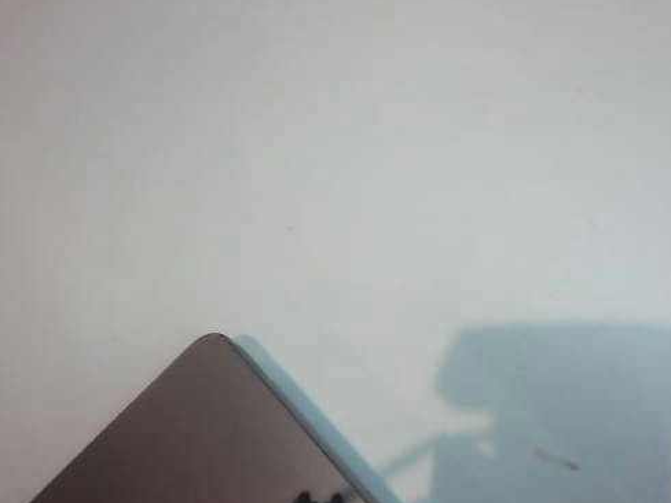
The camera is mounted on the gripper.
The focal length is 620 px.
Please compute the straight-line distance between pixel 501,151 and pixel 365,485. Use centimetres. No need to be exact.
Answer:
13 centimetres
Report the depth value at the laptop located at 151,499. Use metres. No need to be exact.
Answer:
0.21 metres
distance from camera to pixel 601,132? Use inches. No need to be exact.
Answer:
9 inches
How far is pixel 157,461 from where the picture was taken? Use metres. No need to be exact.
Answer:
0.21 metres
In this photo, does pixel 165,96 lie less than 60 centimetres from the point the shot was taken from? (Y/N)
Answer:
Y
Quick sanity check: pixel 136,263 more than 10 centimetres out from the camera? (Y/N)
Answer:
Y
